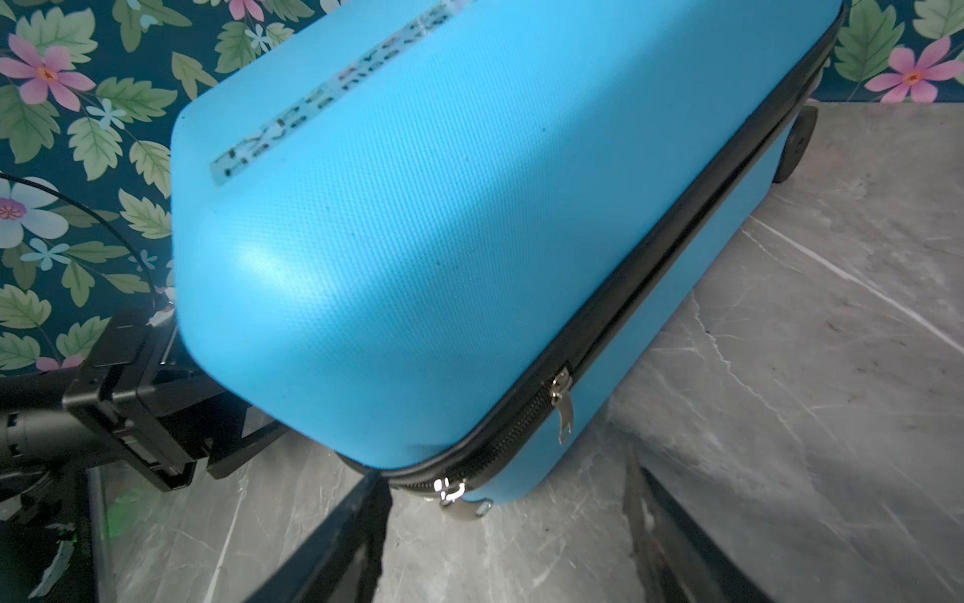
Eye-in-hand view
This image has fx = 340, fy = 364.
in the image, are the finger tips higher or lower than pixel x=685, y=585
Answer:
Higher.
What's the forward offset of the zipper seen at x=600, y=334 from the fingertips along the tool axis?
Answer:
0.060 m.
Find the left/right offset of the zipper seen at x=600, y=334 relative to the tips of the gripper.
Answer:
Right 0.044 m.
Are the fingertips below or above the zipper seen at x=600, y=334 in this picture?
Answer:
Below.
